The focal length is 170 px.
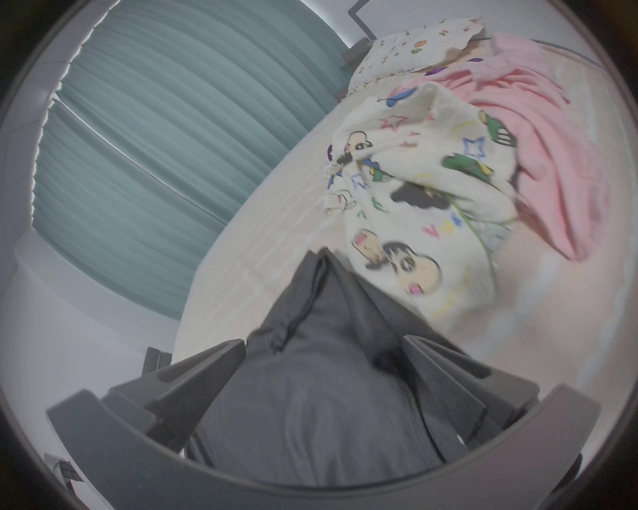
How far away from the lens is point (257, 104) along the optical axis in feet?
3.016

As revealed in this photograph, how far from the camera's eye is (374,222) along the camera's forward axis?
129 mm

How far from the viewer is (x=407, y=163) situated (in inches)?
4.72

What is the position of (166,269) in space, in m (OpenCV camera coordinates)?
(-1.580, 0.146, 1.429)

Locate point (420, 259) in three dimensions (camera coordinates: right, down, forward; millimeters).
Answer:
(67, 3, 103)

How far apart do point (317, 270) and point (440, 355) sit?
136 millimetres

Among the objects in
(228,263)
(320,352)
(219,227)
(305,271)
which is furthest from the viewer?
(219,227)

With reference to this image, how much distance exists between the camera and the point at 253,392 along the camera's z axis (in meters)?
0.176

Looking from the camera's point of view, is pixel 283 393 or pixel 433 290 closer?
pixel 433 290

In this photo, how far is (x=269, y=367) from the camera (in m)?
0.185

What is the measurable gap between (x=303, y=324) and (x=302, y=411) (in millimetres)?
90

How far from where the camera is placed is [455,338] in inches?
3.58

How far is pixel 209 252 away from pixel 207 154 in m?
0.724

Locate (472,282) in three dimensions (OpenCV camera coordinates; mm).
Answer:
(96, 17, 85)

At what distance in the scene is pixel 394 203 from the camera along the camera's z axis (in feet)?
0.417

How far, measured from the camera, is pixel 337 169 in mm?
219

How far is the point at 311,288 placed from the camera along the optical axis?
0.179 m

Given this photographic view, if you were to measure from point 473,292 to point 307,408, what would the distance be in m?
0.168

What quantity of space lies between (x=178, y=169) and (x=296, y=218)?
132.9 centimetres

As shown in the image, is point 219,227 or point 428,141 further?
point 219,227

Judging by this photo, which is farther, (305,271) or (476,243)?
(305,271)

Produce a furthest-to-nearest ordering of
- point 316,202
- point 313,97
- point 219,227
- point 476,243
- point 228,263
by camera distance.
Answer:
point 219,227
point 313,97
point 228,263
point 316,202
point 476,243

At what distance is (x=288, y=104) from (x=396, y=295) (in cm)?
143.4
